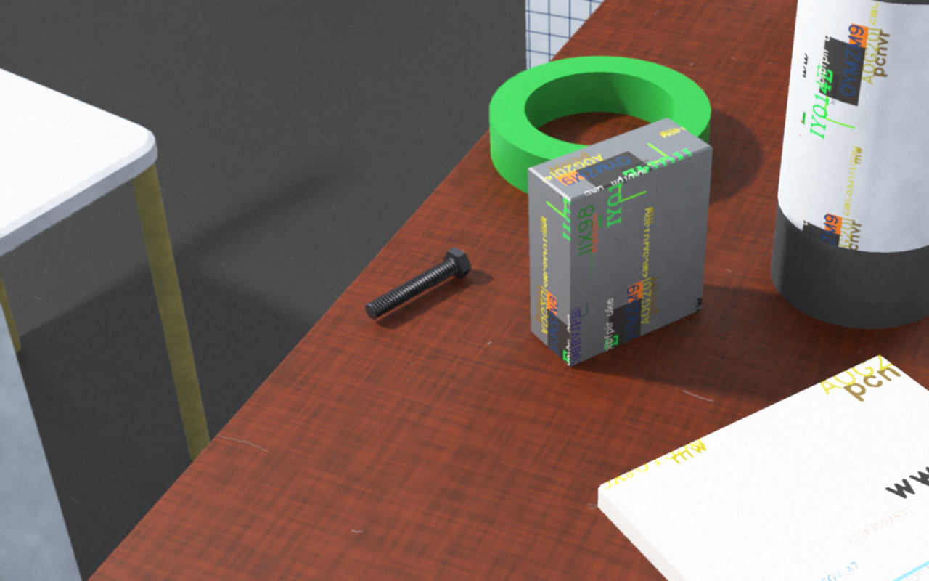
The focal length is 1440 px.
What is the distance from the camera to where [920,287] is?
605mm

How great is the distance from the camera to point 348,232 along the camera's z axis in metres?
2.21

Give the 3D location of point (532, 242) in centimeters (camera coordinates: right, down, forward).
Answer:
(2.8, -2.0, 59.1)

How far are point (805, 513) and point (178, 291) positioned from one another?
4.062ft

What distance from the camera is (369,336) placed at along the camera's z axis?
24.55 inches

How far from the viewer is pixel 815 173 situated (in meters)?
0.58

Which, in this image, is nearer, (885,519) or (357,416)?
(885,519)

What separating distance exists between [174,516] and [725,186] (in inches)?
12.64

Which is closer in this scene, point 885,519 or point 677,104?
point 885,519

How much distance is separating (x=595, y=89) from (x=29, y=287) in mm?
1546

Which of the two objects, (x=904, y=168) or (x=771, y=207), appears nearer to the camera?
(x=904, y=168)

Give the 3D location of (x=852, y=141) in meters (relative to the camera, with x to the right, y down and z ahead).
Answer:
(0.152, -0.058, 0.564)

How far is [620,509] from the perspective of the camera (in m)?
0.52

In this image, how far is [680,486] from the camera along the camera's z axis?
1.729ft

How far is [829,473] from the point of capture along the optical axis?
52.9 cm

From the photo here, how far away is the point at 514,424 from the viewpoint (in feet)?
1.88

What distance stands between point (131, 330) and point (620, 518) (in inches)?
63.13
